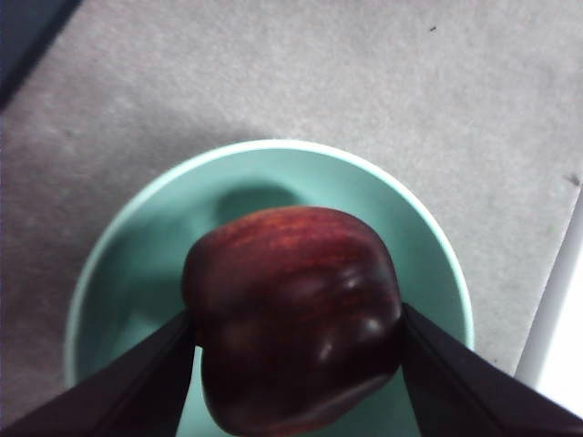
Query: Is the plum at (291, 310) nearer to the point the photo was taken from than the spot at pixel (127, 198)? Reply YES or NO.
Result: YES
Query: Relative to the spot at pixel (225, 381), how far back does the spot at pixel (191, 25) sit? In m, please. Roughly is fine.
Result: 0.09
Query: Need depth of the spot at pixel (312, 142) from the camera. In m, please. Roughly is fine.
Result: 0.19
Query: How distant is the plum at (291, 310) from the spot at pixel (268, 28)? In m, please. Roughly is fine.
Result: 0.15
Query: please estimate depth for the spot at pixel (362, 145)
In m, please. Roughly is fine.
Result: 0.19
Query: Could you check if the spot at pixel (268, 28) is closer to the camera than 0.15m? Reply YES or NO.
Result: NO
